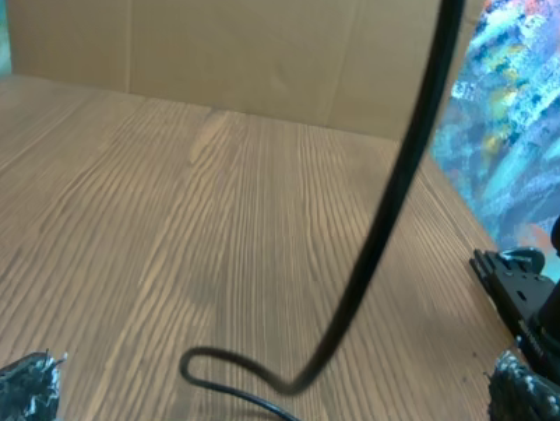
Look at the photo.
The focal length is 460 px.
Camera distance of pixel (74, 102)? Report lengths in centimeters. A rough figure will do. 76 centimeters
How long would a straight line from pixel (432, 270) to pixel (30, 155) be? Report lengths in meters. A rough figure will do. 0.52 meters
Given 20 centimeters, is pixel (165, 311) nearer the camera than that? No
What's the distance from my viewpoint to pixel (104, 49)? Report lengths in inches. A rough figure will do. 32 inches
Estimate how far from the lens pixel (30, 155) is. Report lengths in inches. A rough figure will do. 23 inches
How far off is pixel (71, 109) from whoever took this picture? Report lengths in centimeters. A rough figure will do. 73 centimeters
